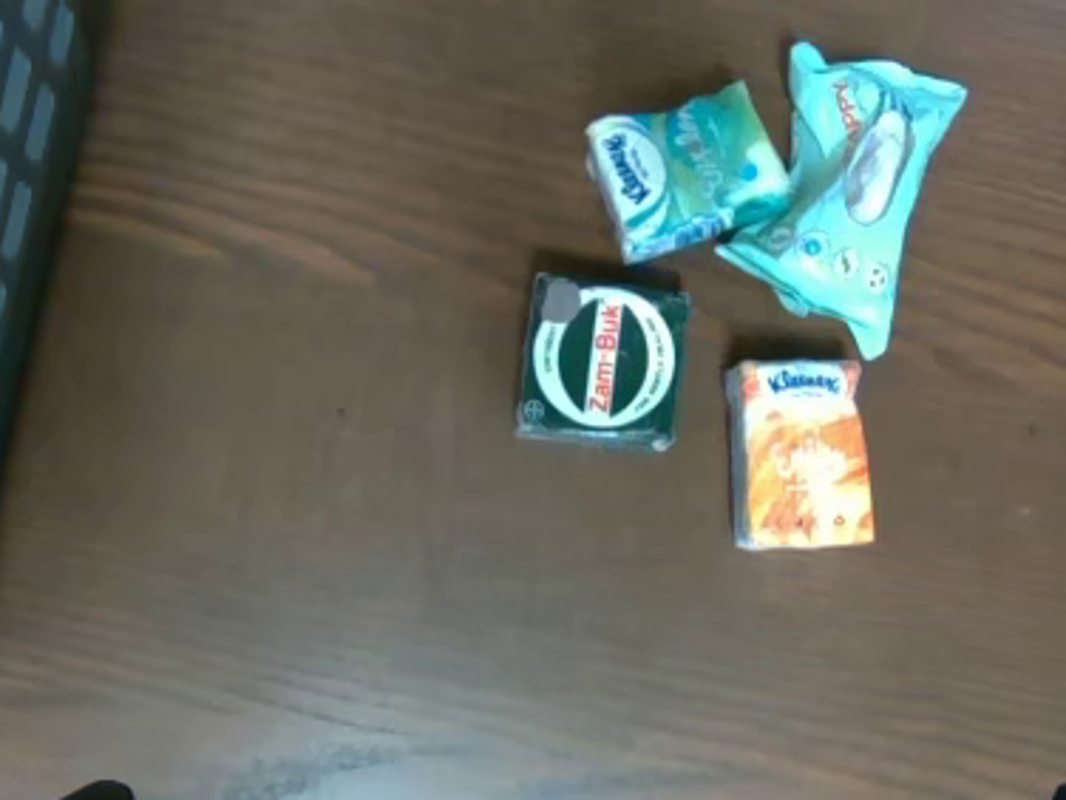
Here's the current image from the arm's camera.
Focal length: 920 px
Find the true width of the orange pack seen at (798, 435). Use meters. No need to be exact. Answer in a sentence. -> In reality, the orange pack seen at (798, 435) is 0.05 m wide.
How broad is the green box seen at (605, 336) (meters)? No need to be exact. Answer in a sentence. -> Edge to edge, the green box seen at (605, 336) spans 0.06 m.
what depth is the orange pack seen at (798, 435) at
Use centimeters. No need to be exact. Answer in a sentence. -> In this image, the depth of the orange pack seen at (798, 435) is roughly 36 cm.
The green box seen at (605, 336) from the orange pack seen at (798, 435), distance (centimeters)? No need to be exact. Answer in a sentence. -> The straight-line distance between the green box seen at (605, 336) and the orange pack seen at (798, 435) is 8 cm.
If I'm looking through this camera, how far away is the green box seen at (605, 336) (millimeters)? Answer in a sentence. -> The green box seen at (605, 336) sits 362 mm from the camera.
